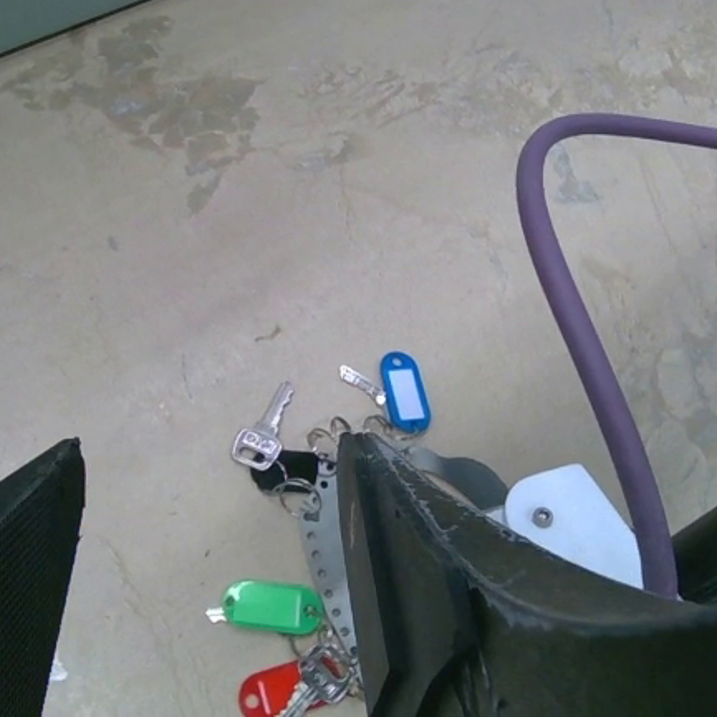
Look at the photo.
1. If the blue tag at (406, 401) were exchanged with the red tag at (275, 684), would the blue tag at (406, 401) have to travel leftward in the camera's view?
Yes
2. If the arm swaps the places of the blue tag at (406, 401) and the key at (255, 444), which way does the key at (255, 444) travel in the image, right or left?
Right
